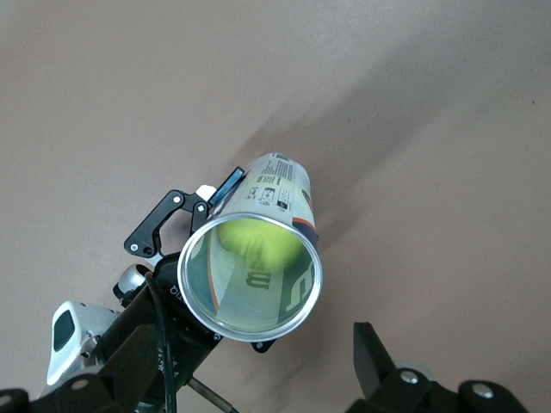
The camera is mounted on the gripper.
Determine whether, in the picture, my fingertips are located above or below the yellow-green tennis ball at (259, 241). below
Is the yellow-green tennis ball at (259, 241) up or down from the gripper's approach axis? up
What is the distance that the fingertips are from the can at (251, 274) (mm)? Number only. 52
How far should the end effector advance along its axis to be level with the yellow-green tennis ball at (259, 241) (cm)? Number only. 5.9
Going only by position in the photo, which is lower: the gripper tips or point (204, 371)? point (204, 371)
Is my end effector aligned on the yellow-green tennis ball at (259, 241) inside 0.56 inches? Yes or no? no
